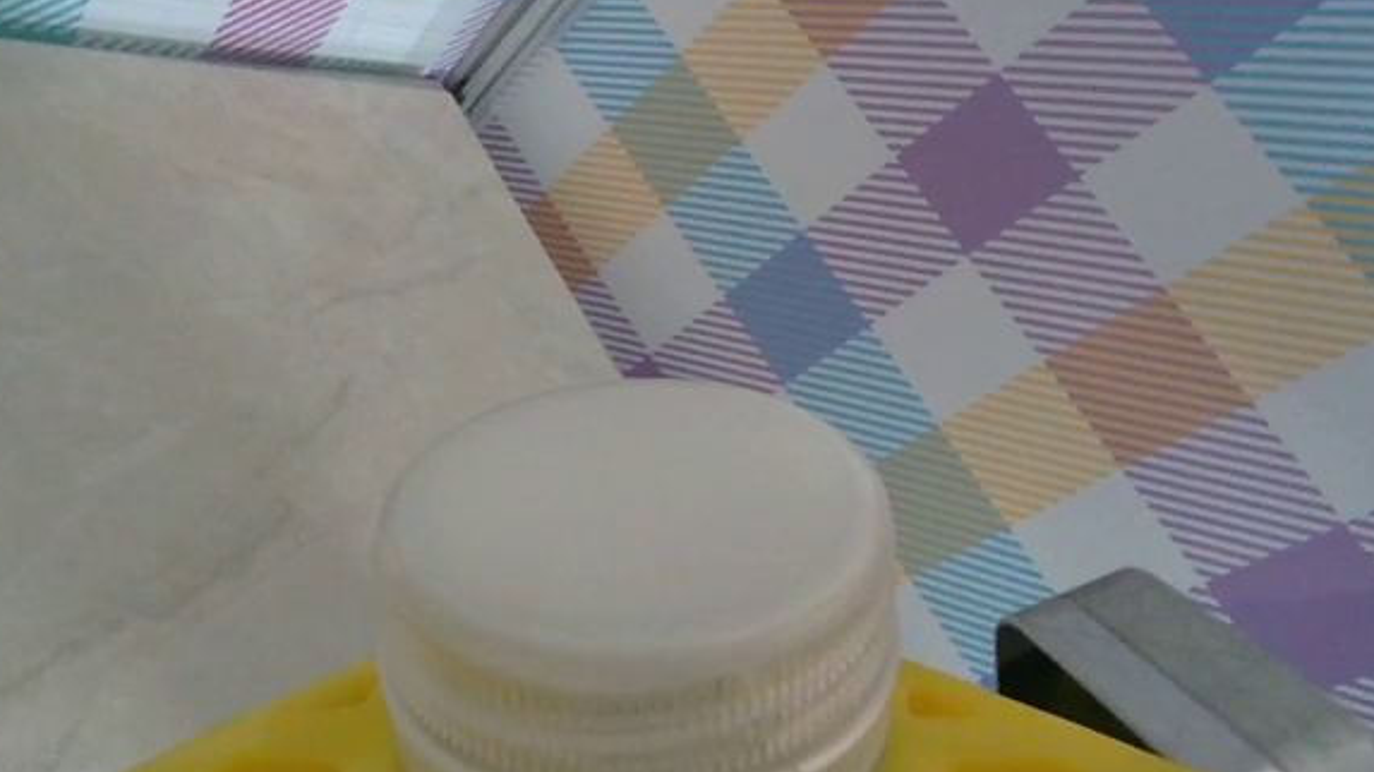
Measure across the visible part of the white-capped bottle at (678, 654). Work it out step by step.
Physical size: about 3.7 cm
Edge pixels: (377, 654), (900, 654)
Size in the image = 900 - 377 = 523 px
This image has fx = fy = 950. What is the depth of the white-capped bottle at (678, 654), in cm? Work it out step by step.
Distance from the camera = focal length * physical size / size in the image = 950 * 3.7 / 523 = 6.7 cm
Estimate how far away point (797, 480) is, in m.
0.071
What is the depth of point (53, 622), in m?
0.376
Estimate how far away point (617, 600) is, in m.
0.060
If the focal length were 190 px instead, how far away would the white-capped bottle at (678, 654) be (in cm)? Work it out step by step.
Distance from the camera = focal length * physical size / size in the image = 190 * 3.7 / 523 = 1.3 cm
